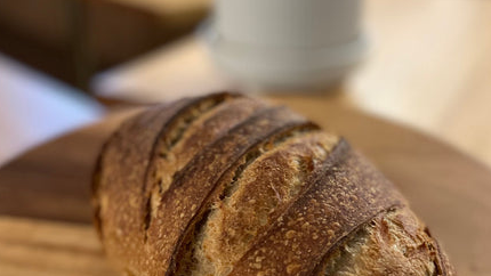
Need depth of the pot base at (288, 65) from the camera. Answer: 30 in
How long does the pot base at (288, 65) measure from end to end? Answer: 4 in
